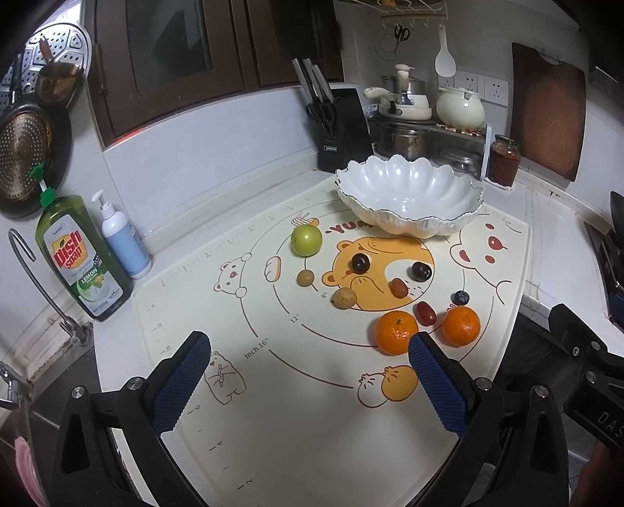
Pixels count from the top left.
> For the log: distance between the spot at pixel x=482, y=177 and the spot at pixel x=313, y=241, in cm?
56.4 centimeters.
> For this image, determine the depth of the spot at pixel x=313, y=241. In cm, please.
35.1 centimeters.
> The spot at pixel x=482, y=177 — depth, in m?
0.523 meters.
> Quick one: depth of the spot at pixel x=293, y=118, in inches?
21.7 inches.
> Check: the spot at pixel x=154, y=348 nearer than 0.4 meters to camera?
Yes.
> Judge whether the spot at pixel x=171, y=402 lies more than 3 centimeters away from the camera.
Yes.
